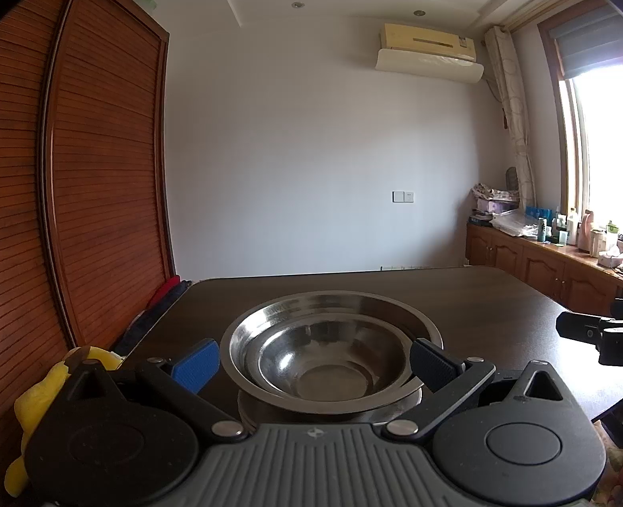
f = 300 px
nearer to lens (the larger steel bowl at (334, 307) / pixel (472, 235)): the larger steel bowl at (334, 307)
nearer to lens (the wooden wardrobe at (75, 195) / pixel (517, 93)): the wooden wardrobe at (75, 195)
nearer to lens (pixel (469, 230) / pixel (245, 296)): pixel (245, 296)
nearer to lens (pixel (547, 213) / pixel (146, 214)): pixel (146, 214)
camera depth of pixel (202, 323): 392 mm
